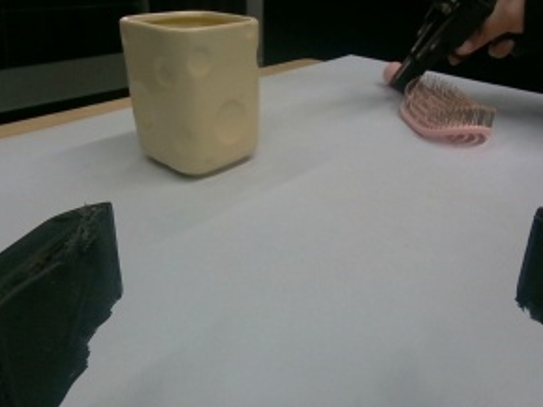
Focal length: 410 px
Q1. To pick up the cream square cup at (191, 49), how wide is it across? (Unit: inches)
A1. 3.8

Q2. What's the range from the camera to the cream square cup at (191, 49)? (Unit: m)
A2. 0.264

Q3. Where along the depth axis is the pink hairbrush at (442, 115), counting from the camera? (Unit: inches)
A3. 16.5

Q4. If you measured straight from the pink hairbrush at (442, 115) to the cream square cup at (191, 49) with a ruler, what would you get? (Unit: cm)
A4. 27.4

